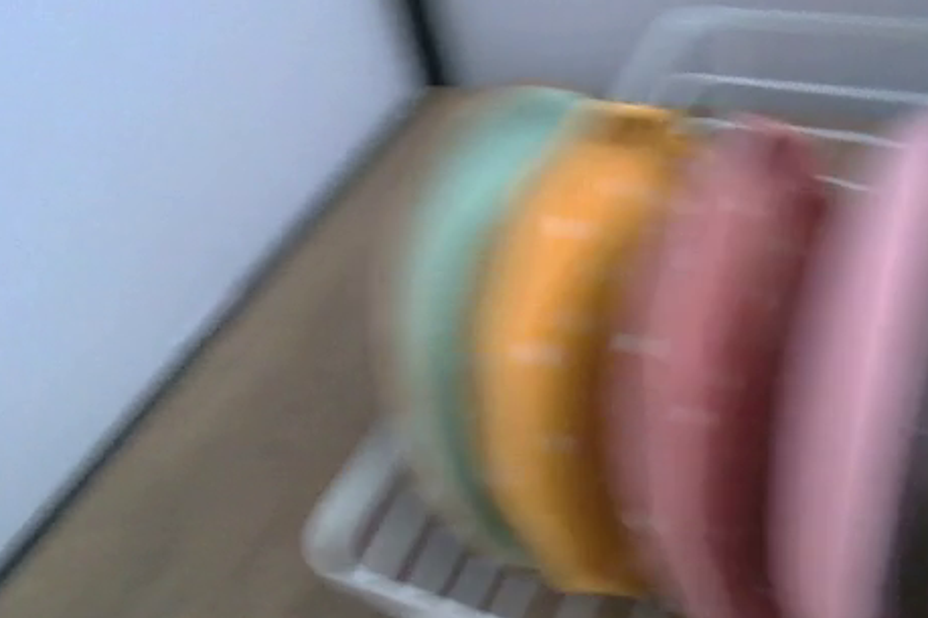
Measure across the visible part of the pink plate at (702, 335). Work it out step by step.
True size ≈ 16.3 cm
Edges: (685, 610), (733, 128)
Size in pixels = sqrt((733 - 685)^2 + (610 - 128)^2) = 484 px
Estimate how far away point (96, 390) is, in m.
0.481
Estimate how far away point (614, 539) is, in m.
0.283
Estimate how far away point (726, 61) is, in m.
0.652
